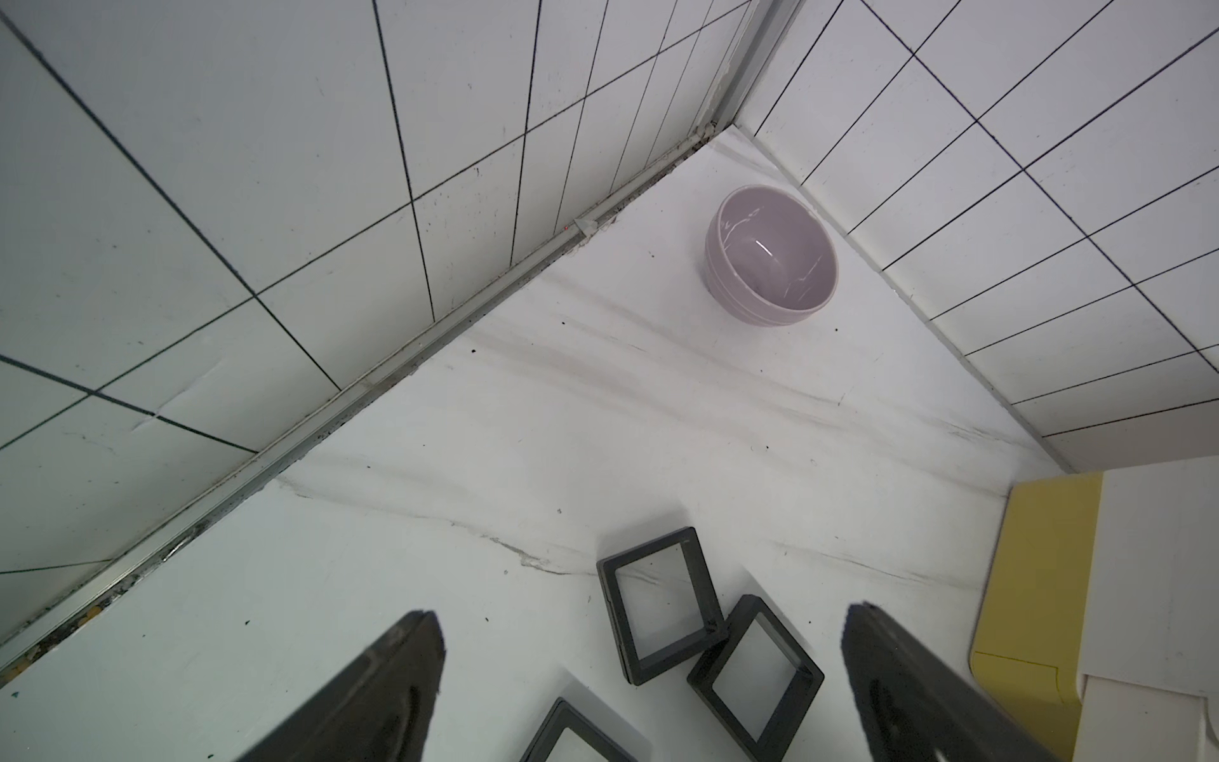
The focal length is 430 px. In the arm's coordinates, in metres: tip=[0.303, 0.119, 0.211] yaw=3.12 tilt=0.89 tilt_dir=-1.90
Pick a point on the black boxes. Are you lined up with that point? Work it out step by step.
Black boxes: pixel (755, 677)
Going straight down, the gripper lands at: (520, 580)
Gap right in the picture ≈ 0.163 m
Gap up in the picture ≈ -0.060 m
Picture right, in the arm's axes = (cos(yaw), sin(yaw)) = (cos(3.12), sin(3.12)) = (-1.000, 0.022)
Picture up, in the arm's axes = (-sin(yaw), cos(yaw)) = (-0.022, -1.000)
Move = gap right * picture right + gap up * picture up = 0.163 * (-1.000, 0.022) + (-0.060) * (-0.022, -1.000) = (-0.162, 0.064) m
Goal = tip + move = (0.303, 0.119) + (-0.162, 0.064) = (0.141, 0.183) m
Length of the move = sqrt((-0.162)^2 + 0.064^2) = 0.174 m
Lined up (within 0.02 m)? 0.174 >= 0.02, so no
